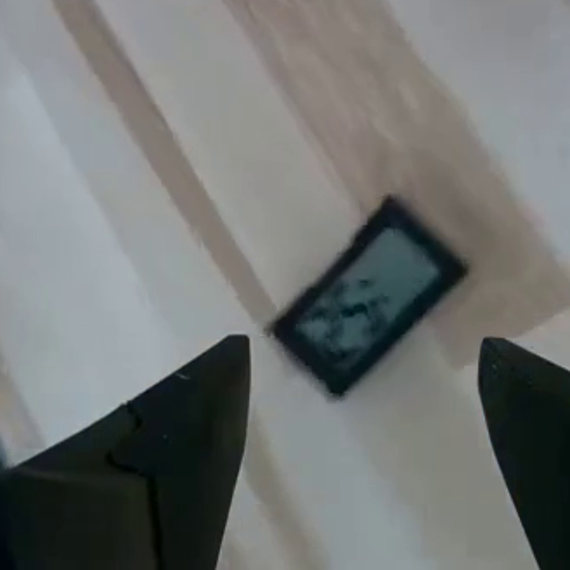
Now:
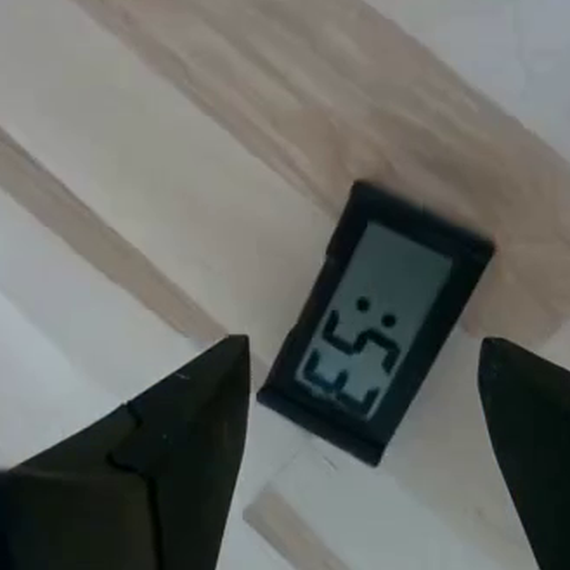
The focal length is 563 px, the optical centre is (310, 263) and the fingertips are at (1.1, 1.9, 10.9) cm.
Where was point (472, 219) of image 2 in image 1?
[458, 249]
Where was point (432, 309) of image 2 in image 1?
[412, 301]
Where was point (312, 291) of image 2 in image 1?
[332, 263]
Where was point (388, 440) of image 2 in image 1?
[349, 386]
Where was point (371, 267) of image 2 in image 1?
[379, 259]
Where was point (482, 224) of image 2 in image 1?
[463, 251]
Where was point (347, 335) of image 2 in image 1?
[346, 302]
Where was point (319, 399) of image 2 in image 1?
[308, 344]
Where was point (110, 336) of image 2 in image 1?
[166, 257]
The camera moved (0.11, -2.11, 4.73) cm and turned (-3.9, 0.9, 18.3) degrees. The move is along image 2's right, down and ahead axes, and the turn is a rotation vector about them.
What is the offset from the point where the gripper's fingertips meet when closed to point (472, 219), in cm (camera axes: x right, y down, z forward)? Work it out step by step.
In image 1: (458, 249)
Lens distortion: small
Without the rotation = (458, 249) rotated by (3.9, -0.9, -18.3) degrees = (432, 167)
Shift in y = 167 − 219 = -52 px
Pixels from centre = 167 − 263 = -96 px
Depth = (focal length × move down − pixels from centre × move ahead) ÷ shift = (563 × (-2.11) − (-96) × 4.73) ÷ (-52) = (-1187.93 − (-454.08)) ÷ (-52) = -733.85 ÷ (-52) = 14.1 cm
Right of the camera = (x − centre x) × depth ÷ focal length = (472 − 310) × 14.1 ÷ 563 = 4.1 cm
Down from the camera = (y − centre y) × depth ÷ focal length = (219 − 263) × 14.1 ÷ 563 = -1.1 cm
From the fingertips = (right, down, depth) − fingertips = (4.1, -1.1, 14.1) − (1.1, 1.9, 10.9) = (3.0, -3.0, 3.2) cm
Between the fingers? no
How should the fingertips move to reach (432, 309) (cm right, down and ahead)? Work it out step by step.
In image 1: (412, 301)
Lens distortion: small
Without the rotation = (412, 301) rotated by (3.9, -0.9, -18.3) degrees = (404, 231)
Shift in y = 231 − 309 = -78 px
Pixels from centre = 231 − 263 = -32 px
Depth = (focal length × move down − pixels from centre × move ahead) ÷ shift = (563 × (-2.11) − (-32) × 4.73) ÷ (-78) = (-1187.93 − (-151.36)) ÷ (-78) = -1036.57 ÷ (-78) = 13.3 cm
Right of the camera = (x − centre x) × depth ÷ focal length = (432 − 310) × 13.3 ÷ 563 = 2.9 cm
Down from the camera = (y − centre y) × depth ÷ focal length = (309 − 263) × 13.3 ÷ 563 = 1.1 cm
From the fingertips = (right, down, depth) − fingertips = (2.9, 1.1, 13.3) − (1.1, 1.9, 10.9) = (1.8, -0.8, 2.4) cm
Between the fingers? no
